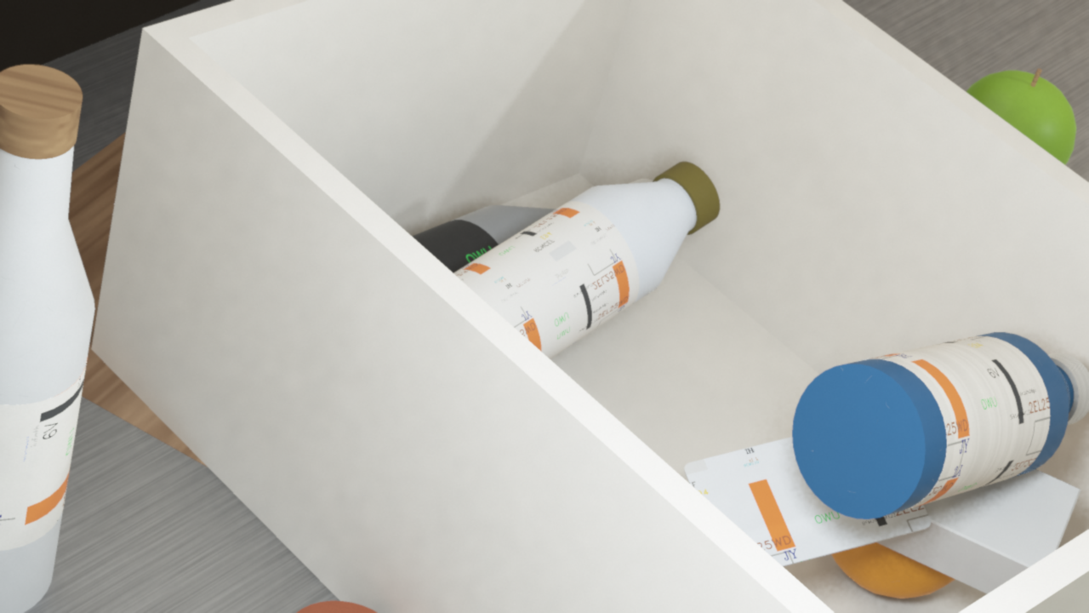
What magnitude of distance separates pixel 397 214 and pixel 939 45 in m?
0.413

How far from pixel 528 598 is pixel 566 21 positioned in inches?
13.58

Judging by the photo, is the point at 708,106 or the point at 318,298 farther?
the point at 708,106

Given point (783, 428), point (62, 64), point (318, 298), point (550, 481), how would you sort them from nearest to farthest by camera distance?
point (550, 481), point (318, 298), point (783, 428), point (62, 64)

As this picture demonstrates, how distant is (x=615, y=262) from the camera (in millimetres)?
1089

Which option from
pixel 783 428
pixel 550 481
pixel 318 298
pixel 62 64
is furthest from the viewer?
pixel 62 64

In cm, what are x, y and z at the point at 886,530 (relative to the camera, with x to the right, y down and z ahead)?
(13.4, 8.8, 101.3)

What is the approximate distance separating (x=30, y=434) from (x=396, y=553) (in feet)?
0.505

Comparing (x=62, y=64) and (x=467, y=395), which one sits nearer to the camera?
(x=467, y=395)

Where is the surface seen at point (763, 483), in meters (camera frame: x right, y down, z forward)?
(0.087, 0.070, 1.021)

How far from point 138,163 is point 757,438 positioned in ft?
1.022

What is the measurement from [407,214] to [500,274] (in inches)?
5.63

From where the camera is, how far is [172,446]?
108.1cm

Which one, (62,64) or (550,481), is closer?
(550,481)

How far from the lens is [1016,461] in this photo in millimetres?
987

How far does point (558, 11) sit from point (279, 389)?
0.260m

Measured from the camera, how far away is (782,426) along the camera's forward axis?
3.860 ft

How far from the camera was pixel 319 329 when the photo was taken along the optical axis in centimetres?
98.7

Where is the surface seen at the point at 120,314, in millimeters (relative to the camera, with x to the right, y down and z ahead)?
(-179, 3, 1088)

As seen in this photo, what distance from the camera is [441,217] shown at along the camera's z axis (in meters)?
1.223

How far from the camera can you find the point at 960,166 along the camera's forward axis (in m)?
1.110

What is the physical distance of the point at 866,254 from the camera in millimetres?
1166

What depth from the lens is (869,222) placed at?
3.800 ft
